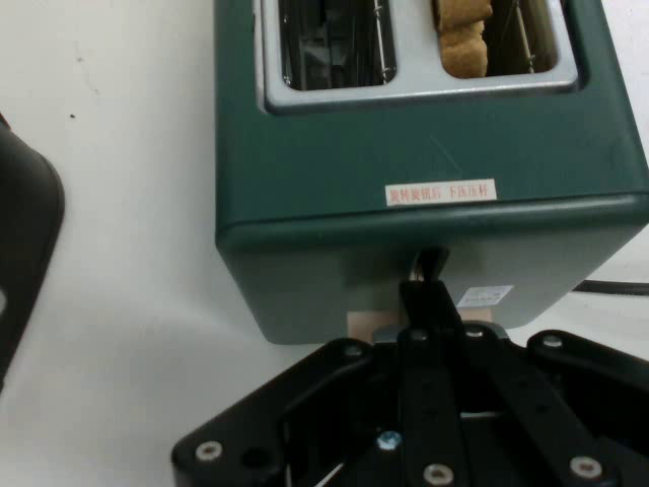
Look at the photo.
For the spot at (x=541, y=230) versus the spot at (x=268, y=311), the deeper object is the spot at (x=268, y=311).
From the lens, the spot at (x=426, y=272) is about 20 centimetres away.
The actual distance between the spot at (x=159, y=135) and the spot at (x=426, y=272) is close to 22 centimetres.
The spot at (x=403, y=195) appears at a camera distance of 17 centimetres.
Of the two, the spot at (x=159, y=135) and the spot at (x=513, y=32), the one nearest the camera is the spot at (x=513, y=32).
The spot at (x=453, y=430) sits 10 centimetres from the camera.
